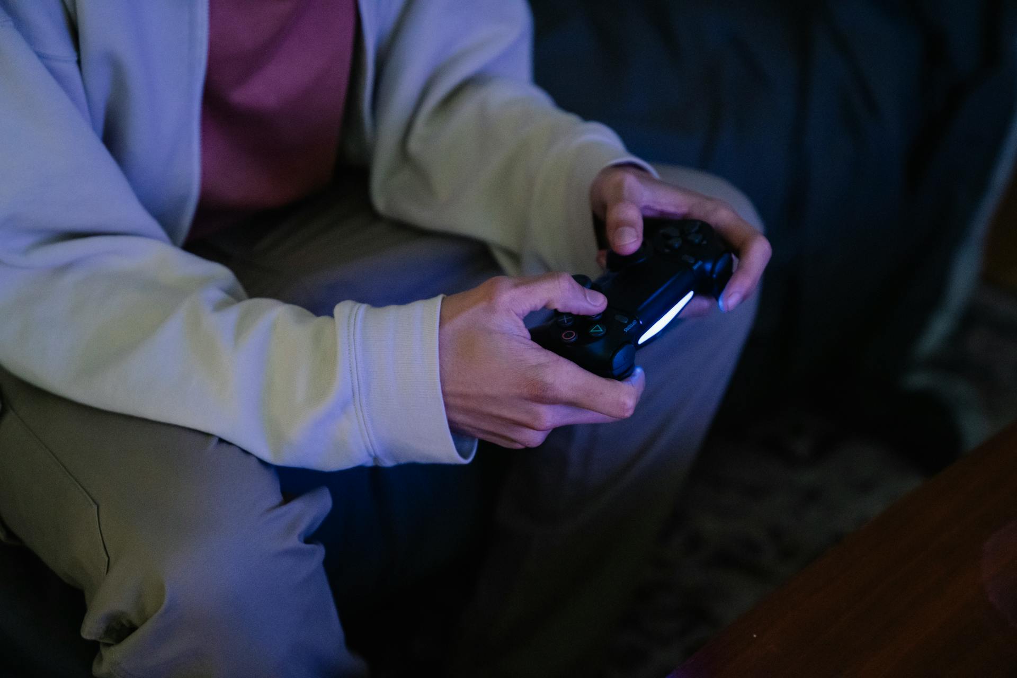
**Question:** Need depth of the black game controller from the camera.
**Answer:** In camera coordinates, the black game controller has a depth of 29.1 in.

